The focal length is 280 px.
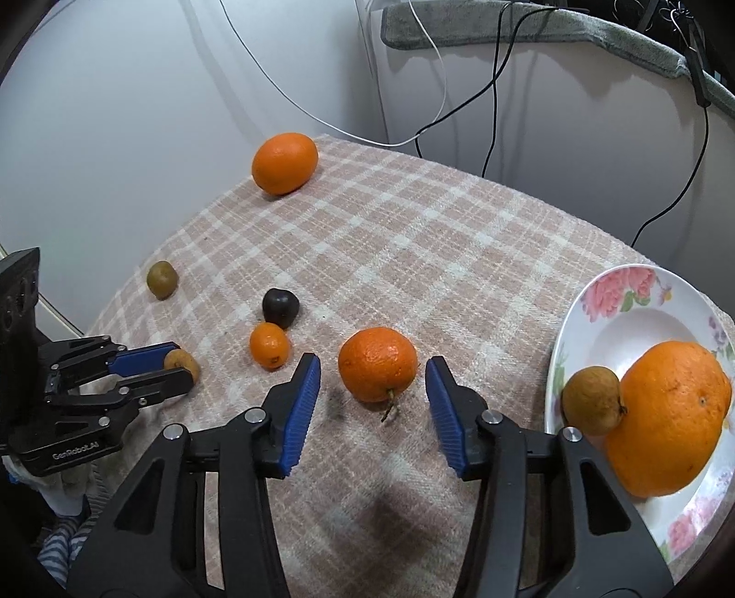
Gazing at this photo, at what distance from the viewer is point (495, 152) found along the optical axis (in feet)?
1.176

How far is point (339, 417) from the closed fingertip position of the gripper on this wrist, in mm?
33

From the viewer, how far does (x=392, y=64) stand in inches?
13.95

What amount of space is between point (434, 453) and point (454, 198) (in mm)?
194

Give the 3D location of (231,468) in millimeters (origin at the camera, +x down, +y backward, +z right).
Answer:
(43, -53, -34)

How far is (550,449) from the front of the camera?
0.061m

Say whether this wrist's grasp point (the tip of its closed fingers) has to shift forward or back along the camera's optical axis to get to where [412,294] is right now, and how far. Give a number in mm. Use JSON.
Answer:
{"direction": "forward", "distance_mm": 45}

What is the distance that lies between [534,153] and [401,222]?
0.860 ft

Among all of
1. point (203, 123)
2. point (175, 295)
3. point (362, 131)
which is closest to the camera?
point (175, 295)

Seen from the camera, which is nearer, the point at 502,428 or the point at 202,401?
the point at 502,428

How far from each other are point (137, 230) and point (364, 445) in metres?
0.352

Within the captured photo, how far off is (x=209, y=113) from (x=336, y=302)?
29.8 cm

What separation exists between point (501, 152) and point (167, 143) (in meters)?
0.450

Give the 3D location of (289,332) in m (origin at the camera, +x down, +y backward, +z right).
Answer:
(0.026, -0.173, -0.052)

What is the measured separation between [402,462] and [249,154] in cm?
38.9

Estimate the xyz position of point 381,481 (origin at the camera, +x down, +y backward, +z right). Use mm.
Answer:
(89, -110, 5)

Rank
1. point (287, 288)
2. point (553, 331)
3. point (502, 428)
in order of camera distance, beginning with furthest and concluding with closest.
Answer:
point (287, 288), point (553, 331), point (502, 428)

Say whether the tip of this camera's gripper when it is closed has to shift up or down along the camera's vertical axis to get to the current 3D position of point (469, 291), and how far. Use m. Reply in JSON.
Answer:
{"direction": "up", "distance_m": 0.036}

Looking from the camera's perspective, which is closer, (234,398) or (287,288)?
(234,398)

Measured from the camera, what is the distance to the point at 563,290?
0.154m

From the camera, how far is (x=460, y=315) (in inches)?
6.25

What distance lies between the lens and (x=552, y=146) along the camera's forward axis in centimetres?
28.2

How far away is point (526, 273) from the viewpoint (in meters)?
0.168

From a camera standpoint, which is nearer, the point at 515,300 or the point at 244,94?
the point at 515,300

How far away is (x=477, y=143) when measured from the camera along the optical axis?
1.213 ft

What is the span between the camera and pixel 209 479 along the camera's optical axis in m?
0.117

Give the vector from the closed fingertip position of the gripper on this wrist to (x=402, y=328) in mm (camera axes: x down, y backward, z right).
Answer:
(-15, -32, 17)
